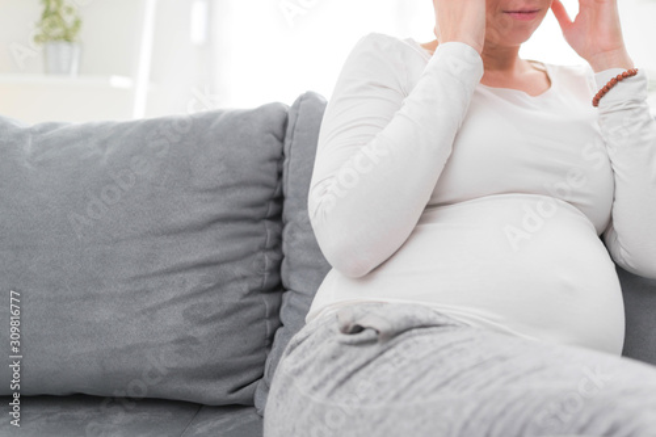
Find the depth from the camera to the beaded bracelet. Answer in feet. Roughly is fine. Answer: 4 ft from the camera.
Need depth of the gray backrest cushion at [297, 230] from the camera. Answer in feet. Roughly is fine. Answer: Around 5 ft.
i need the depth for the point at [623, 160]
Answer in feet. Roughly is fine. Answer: 4 ft, roughly.
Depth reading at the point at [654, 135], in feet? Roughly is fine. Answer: 4 ft or so.
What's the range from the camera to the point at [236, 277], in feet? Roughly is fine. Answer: About 5 ft.
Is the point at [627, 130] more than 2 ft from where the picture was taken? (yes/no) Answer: Yes
